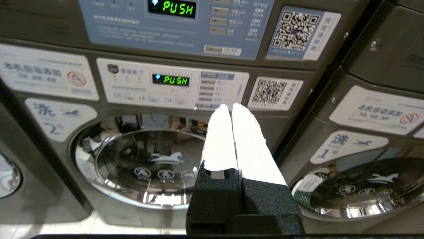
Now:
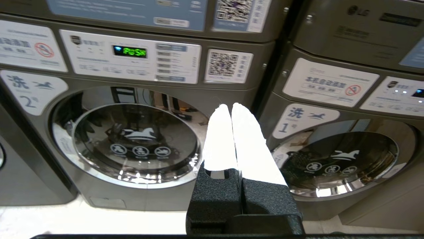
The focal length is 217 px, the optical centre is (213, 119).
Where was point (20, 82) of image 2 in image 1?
[46, 110]
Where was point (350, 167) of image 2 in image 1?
[385, 190]
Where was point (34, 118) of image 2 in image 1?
[57, 144]
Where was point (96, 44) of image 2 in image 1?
[135, 72]
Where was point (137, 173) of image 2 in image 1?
[160, 195]
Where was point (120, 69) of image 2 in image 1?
[157, 97]
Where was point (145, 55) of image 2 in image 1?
[187, 84]
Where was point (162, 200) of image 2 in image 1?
[181, 219]
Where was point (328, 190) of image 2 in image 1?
[357, 210]
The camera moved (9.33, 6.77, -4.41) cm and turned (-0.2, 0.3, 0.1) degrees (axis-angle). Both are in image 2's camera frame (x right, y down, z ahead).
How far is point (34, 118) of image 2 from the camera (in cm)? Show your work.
In image 1: (57, 144)
Lens distortion: small
Without the rotation = (57, 144) rotated by (0.2, -0.3, -0.1) degrees = (55, 144)
Disparity in y = 144 - 118 = 26 px
Pixels from centre = 144 - 119 = 25 px
Depth = (focal length × move down - pixels from centre × move ahead) / disparity = (217 × 6.77 - 25 × (-4.41)) / 26 = (1469.09 - (-110.25)) / 26 = 1579.34 / 26 = 60.7 cm
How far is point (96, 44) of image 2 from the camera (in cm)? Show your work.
In image 1: (135, 72)
Lens distortion: small
Without the rotation = (135, 72) rotated by (0.2, -0.3, -0.1) degrees = (134, 71)
Disparity in x = 134 - 96 = 38 px
Pixels from centre = 134 - 213 = -79 px
Depth = (focal length × move right - pixels from centre × move ahead) / disparity = (217 × 9.33 - (-79) × (-4.41)) / 38 = (2024.61 - 348.39) / 38 = 1676.22 / 38 = 44.1 cm
